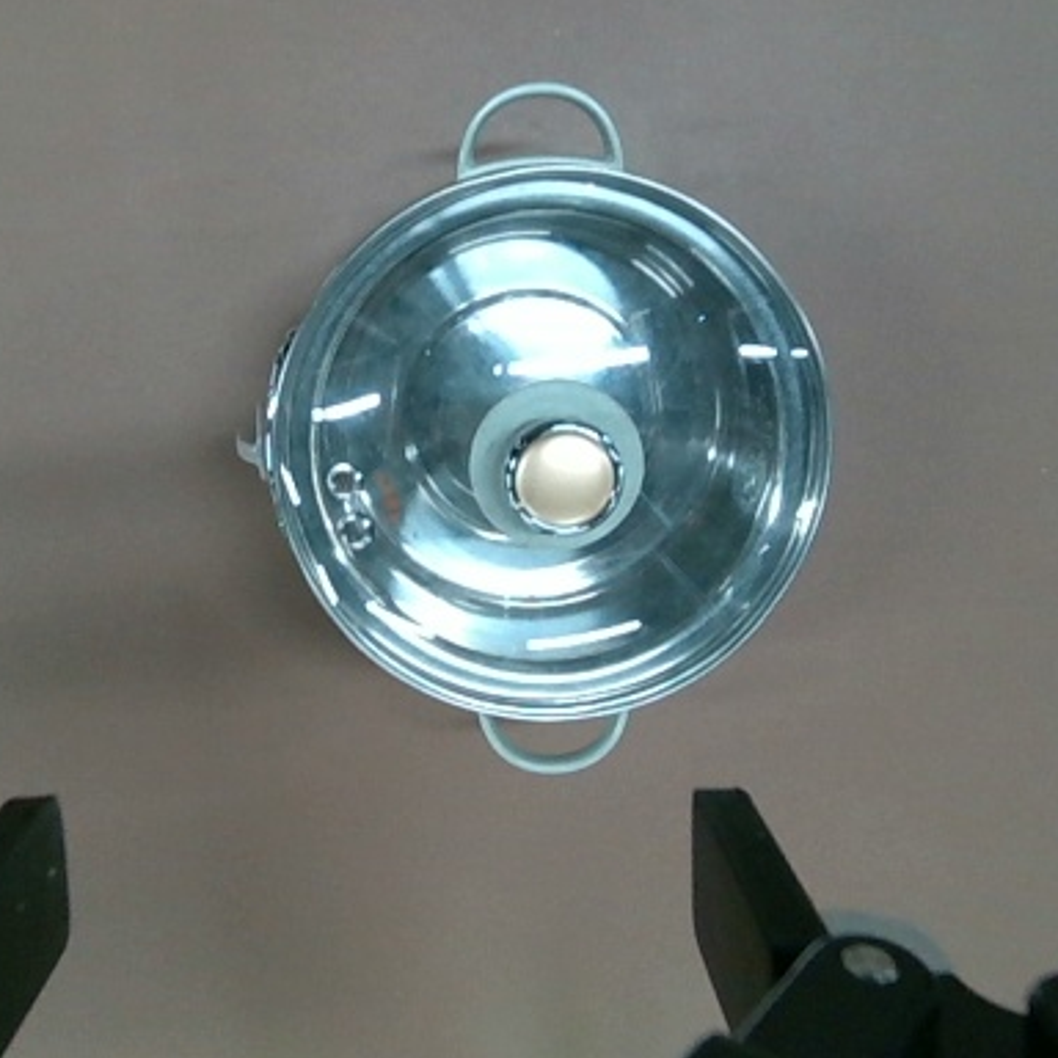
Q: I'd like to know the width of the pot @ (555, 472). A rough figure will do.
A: 24 cm
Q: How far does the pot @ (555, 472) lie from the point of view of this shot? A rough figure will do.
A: 41 cm
